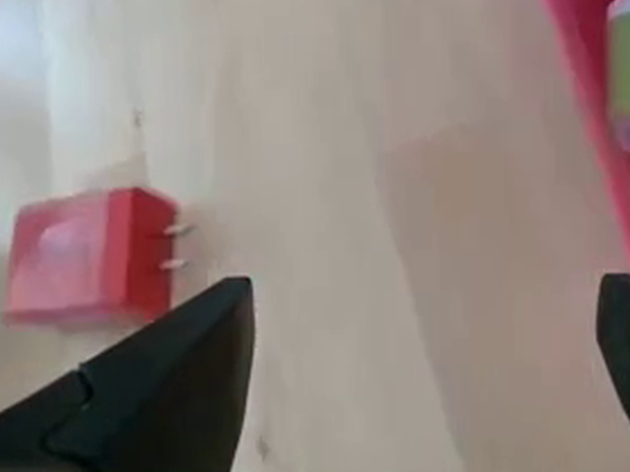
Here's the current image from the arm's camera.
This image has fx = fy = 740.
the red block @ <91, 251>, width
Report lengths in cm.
5.9 cm
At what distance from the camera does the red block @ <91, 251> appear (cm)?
26.4 cm
